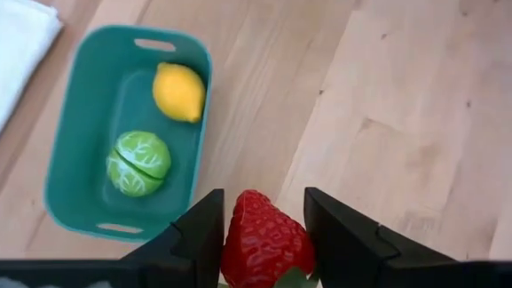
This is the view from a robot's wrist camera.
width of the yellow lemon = 4 cm
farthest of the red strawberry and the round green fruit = the round green fruit
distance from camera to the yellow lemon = 23 cm
